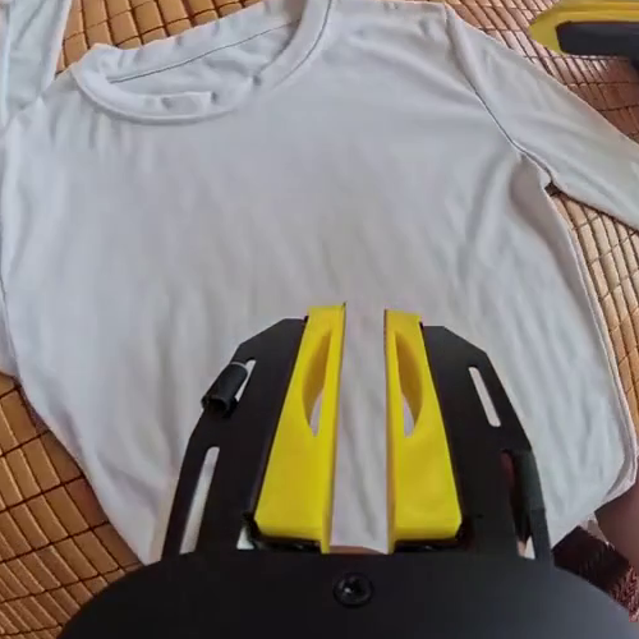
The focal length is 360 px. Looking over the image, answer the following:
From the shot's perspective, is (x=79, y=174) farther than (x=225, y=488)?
Yes

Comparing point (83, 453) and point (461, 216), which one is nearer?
point (83, 453)

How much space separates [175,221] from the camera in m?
0.249

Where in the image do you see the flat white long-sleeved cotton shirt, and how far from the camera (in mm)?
(285,192), 264 mm

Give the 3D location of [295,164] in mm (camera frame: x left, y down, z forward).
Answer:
(21, -120, 265)

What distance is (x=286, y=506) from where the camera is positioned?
0.216 feet

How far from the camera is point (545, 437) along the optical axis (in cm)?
30.2

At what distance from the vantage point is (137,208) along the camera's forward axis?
24.3 cm

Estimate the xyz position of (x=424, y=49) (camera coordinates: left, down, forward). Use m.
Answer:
(-0.095, -0.263, 0.278)

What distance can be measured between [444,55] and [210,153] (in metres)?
0.245

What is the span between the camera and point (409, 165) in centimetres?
28.1

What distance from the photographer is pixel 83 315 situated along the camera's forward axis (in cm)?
23.6

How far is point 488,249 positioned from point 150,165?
0.952 feet

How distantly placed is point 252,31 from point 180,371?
0.292 metres

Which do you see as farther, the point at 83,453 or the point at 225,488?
the point at 83,453

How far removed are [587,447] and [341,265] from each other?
13.14 inches

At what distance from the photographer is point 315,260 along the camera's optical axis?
0.268 meters

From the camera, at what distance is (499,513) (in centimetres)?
5.9
